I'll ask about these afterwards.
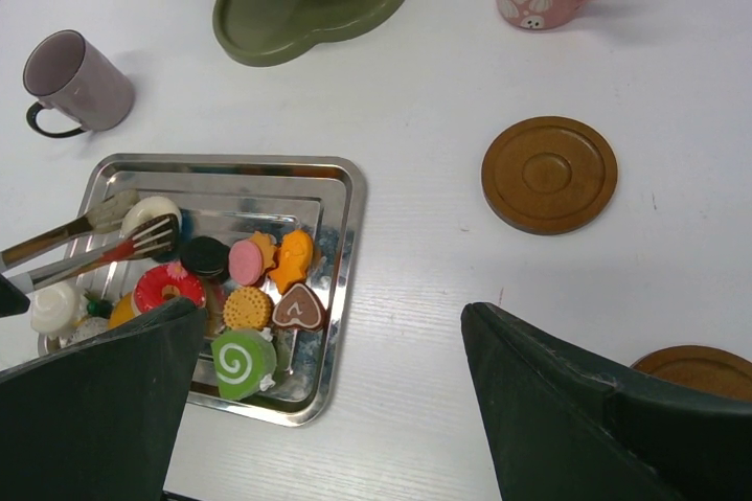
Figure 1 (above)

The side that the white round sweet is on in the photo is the left.
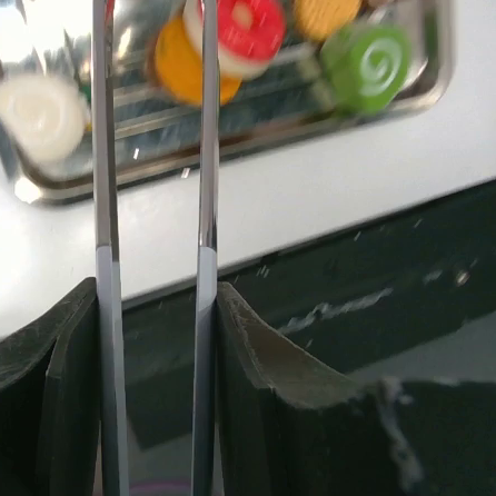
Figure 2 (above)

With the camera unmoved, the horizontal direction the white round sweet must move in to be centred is right.
